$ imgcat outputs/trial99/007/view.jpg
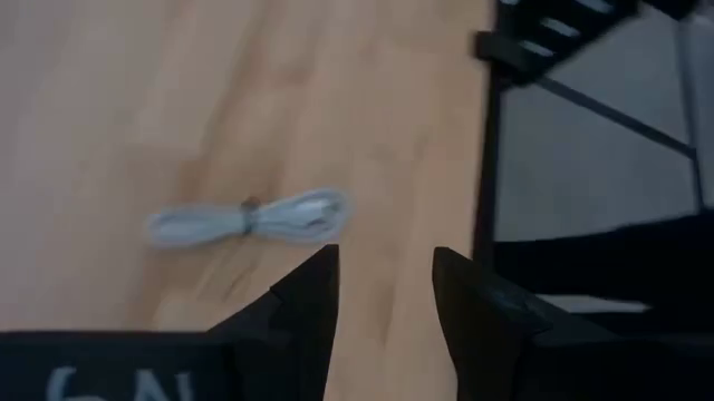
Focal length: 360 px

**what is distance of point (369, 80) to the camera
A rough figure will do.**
Roughly 30 centimeters.

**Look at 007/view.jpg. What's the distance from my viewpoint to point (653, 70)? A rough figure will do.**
Roughly 187 centimeters.

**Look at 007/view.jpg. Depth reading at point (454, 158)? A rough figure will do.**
Roughly 31 centimeters.

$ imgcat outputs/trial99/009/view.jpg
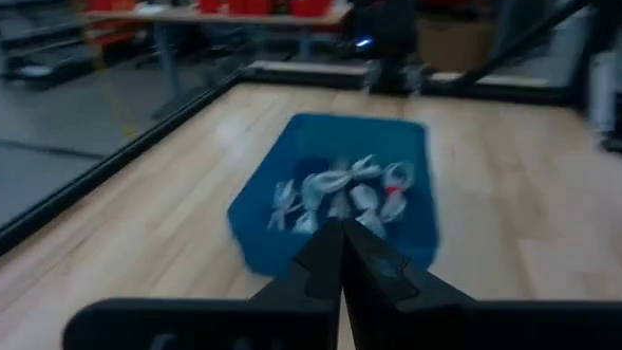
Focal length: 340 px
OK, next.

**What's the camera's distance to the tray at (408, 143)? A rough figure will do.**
Roughly 44 centimeters.

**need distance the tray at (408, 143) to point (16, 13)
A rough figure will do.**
Roughly 448 centimeters.

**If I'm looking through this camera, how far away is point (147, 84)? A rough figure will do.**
Roughly 370 centimeters.

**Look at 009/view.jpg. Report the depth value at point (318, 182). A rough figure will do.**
Roughly 40 centimeters.

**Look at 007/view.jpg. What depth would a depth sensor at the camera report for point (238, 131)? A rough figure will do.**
Roughly 25 centimeters.

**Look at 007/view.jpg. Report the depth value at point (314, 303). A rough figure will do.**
Roughly 7 centimeters.

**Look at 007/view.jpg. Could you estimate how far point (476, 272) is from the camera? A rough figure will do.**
Roughly 9 centimeters.

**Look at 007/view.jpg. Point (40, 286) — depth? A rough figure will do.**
Roughly 19 centimeters.

